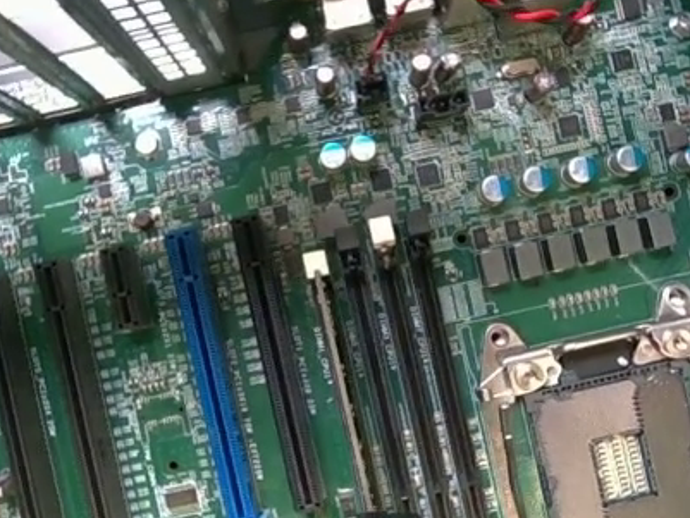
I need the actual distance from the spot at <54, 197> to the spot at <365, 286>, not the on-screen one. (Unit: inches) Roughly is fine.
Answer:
4 inches.
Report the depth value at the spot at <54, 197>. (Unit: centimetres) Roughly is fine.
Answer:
21 centimetres.
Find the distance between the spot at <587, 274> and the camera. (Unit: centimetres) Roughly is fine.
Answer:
21 centimetres.
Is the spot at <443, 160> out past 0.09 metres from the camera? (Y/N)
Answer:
Y.
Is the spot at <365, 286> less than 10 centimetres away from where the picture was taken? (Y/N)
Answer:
N.
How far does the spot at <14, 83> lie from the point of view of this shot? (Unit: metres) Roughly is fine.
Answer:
0.18 metres.
